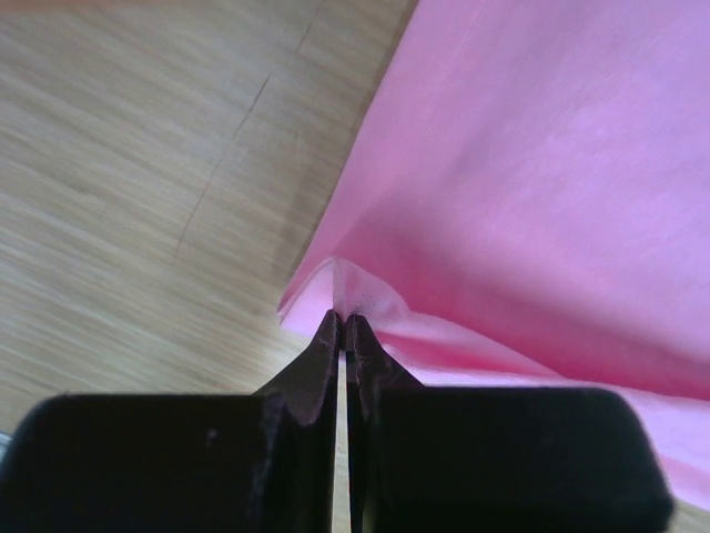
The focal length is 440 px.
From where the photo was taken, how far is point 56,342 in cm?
26.4

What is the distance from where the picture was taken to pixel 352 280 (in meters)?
0.186

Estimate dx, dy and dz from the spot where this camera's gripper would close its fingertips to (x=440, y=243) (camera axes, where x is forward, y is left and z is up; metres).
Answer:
(0.041, -0.040, 0.029)

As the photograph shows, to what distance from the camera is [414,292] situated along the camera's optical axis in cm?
20.3

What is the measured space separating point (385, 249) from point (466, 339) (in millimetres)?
57

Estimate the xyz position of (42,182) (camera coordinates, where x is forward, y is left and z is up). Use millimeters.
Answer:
(204, 149, 41)

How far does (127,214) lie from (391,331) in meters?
0.137

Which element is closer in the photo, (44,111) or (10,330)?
(44,111)

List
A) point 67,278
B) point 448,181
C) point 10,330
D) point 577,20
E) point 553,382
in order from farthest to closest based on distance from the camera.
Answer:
1. point 10,330
2. point 67,278
3. point 553,382
4. point 448,181
5. point 577,20

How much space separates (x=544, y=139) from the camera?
16.4 centimetres

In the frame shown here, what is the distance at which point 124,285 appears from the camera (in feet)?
0.763

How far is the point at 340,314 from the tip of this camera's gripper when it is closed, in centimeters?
1.0

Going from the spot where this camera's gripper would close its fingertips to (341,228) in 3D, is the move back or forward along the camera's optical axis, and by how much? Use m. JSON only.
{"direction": "forward", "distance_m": 0.045}

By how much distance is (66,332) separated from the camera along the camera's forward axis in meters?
0.259

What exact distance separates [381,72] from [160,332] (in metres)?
0.185

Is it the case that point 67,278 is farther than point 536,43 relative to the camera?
Yes

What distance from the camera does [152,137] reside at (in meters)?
0.185

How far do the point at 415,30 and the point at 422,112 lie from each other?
2.8cm

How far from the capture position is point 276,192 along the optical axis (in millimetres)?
192

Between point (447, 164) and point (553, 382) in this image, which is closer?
point (447, 164)

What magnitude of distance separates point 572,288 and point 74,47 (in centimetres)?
23.0

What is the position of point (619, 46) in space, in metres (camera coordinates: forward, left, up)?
(0.146, -0.089, 0.075)

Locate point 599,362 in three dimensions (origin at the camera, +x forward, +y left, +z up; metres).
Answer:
(0.212, -0.119, -0.046)

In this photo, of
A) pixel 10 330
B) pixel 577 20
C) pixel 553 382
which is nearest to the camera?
pixel 577 20

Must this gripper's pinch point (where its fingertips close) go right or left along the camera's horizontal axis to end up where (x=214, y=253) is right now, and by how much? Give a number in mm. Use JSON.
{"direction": "left", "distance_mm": 66}

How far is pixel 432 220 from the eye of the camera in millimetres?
185
